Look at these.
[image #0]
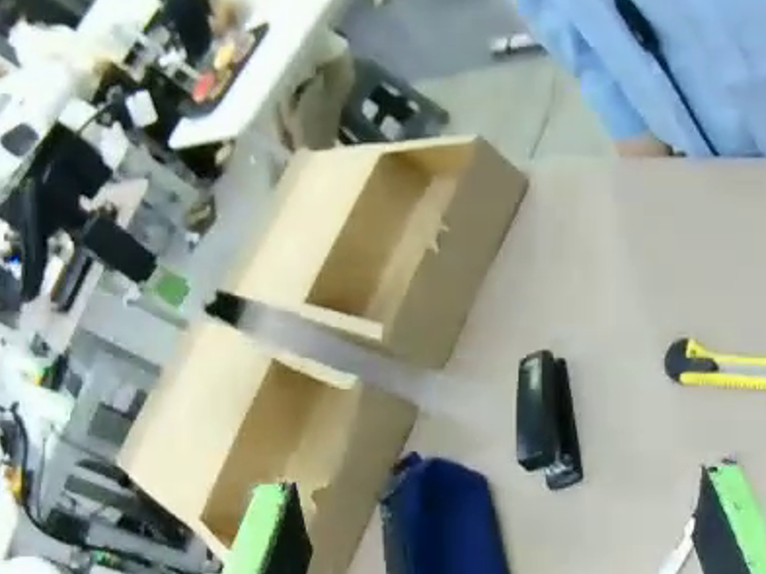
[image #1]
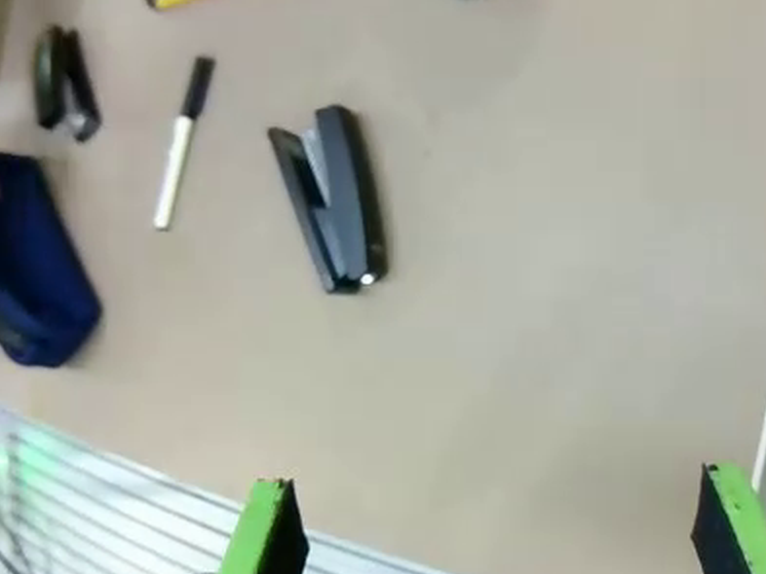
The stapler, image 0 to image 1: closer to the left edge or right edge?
left edge
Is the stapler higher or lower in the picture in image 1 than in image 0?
higher
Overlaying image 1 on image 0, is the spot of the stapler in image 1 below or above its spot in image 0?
above
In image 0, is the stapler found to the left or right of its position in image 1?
right
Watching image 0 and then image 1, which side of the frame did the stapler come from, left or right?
right
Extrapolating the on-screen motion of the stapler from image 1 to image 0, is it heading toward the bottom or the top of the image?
the bottom
